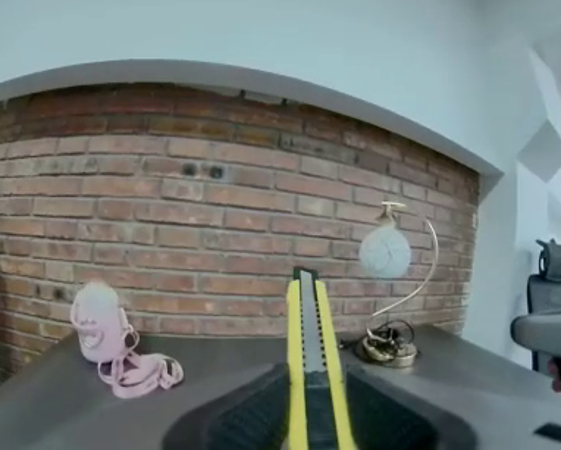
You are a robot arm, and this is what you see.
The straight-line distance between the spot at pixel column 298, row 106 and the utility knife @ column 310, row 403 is 71 cm.
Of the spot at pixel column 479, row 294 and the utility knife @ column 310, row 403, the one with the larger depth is the spot at pixel column 479, row 294.
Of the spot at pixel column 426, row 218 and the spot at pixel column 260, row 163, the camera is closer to the spot at pixel column 260, row 163.
